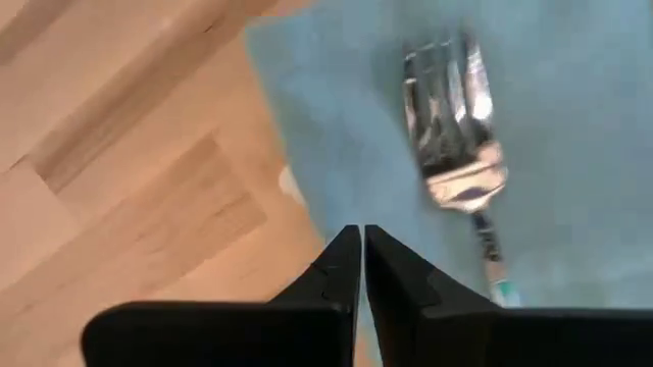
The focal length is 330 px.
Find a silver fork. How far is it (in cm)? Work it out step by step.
Location: (450, 132)
Edges: (427, 183), (505, 167)
Span in the image = √((505 − 427)² + (183 − 167)²) = 80 px
Actual span ≈ 2.9 cm
Depth = focal length × actual span ÷ span in the image = 330 × 2.9 ÷ 80 = 12.0 cm
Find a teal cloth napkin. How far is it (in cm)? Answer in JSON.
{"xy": [567, 50], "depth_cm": 11.3}
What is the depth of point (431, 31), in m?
0.116
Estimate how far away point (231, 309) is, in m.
0.034
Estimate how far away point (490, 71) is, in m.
0.115
